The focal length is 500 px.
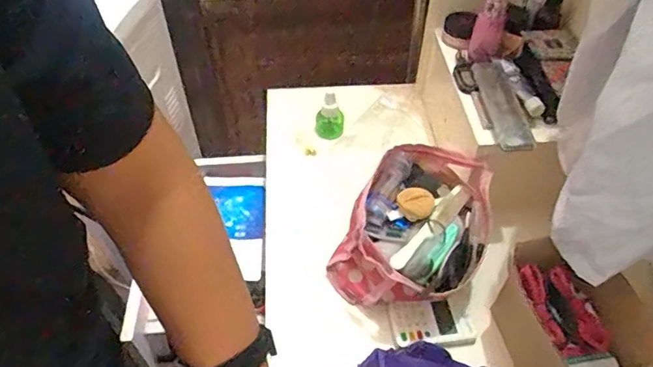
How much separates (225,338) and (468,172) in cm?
34.0

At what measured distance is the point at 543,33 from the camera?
0.63 metres

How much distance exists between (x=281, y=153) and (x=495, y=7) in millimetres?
365

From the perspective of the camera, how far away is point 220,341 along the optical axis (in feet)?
1.25

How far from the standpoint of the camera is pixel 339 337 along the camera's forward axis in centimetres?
76.2

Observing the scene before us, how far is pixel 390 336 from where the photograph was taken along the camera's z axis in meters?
0.56

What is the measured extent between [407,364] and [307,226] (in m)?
0.31

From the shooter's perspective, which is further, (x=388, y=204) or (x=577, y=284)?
(x=388, y=204)

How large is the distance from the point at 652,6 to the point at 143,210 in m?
0.43

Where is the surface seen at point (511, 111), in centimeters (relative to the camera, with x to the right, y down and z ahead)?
(21.9, -8.5, 59.6)

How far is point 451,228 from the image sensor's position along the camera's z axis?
1.802ft

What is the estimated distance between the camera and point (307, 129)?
0.79 metres

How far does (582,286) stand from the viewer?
0.48 metres

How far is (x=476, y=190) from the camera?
0.58m

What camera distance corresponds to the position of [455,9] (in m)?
0.70

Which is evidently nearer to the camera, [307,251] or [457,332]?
[457,332]

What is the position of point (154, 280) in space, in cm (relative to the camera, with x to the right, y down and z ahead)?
(-12.5, 7.0, 36.5)

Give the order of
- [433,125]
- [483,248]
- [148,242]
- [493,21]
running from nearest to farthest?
[148,242], [483,248], [493,21], [433,125]

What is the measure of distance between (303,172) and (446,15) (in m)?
0.31

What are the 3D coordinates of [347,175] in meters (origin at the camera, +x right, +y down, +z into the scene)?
(0.030, -0.012, 0.721)

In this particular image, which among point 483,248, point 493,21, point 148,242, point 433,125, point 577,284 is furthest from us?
point 433,125

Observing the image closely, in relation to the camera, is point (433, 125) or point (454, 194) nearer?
point (454, 194)

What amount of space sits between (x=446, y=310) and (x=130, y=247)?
1.174 ft
